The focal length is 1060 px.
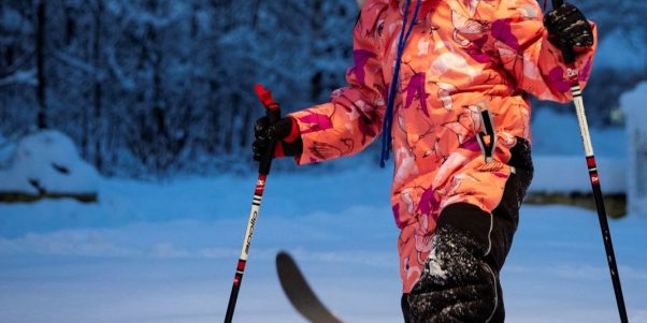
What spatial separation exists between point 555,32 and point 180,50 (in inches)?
579

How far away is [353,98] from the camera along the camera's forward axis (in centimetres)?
366

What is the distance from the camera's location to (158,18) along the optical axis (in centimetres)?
1642

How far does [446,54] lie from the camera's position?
3240 mm

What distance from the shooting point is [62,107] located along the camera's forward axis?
1864cm

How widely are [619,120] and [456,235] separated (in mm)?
31491

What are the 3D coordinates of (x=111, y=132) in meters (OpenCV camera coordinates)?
(-3.49, -0.48, 17.70)

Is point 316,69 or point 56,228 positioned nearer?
point 56,228

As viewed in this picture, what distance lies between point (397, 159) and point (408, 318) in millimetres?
512

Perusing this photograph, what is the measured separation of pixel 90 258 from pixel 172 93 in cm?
984

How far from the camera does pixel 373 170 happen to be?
16.2m

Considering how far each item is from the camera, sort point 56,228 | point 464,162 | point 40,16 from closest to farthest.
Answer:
point 464,162 < point 56,228 < point 40,16

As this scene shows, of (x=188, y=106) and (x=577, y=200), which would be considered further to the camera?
(x=188, y=106)

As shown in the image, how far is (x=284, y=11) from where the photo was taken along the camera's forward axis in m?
19.7

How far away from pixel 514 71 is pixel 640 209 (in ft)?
24.1

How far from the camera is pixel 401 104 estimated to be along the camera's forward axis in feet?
10.9

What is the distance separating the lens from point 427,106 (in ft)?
10.6

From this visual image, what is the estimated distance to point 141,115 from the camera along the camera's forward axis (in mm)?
16953

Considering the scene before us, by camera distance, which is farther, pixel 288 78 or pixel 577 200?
pixel 288 78

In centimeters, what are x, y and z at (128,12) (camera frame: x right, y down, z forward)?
(-298, -229, 1647)

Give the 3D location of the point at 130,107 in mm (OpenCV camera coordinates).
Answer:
(-3104, -867, 17315)

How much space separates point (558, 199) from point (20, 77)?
5.36 metres

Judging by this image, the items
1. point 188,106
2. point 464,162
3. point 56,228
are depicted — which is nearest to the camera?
point 464,162
